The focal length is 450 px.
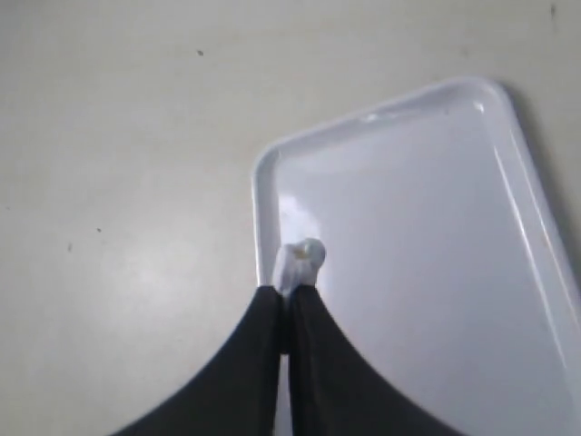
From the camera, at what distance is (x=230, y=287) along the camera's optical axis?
0.356 meters

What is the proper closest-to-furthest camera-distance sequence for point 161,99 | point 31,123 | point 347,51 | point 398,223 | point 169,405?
point 169,405 → point 398,223 → point 347,51 → point 161,99 → point 31,123

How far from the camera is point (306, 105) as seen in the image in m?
0.380

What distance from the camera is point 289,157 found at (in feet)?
1.204

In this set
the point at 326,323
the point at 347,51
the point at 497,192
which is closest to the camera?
the point at 326,323

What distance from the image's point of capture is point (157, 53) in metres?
0.504

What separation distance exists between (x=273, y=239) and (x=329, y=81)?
0.141 meters

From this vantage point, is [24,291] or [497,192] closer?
[497,192]

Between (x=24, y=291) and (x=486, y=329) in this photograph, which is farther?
(x=24, y=291)

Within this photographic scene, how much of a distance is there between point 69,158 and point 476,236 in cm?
44.5

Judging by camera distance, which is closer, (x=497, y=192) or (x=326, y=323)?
(x=326, y=323)

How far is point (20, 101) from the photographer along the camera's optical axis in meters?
0.618

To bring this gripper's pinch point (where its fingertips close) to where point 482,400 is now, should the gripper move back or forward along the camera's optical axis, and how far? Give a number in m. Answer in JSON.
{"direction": "forward", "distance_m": 0.131}

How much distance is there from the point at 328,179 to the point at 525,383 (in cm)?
18.1

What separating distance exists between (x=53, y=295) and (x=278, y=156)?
0.278 m

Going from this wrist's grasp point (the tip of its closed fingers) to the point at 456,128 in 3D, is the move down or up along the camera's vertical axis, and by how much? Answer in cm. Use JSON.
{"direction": "up", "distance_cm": 8.0}

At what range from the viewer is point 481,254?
275 millimetres

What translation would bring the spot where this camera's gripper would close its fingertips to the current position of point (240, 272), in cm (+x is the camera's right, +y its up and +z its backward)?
(-3.8, -2.6, -23.6)

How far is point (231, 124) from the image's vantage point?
41.4cm

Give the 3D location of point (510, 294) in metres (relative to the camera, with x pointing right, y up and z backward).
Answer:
(0.128, -0.055, -0.261)

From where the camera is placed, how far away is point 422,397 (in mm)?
266

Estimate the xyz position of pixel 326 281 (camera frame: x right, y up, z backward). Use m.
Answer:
(0.027, -0.059, -0.318)

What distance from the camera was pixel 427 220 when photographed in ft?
0.976

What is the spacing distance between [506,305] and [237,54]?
325mm

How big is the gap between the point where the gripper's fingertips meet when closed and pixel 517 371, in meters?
0.190

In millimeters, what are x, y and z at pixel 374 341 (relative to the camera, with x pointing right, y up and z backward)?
(55, -92, -290)

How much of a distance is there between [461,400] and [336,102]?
9.06 inches
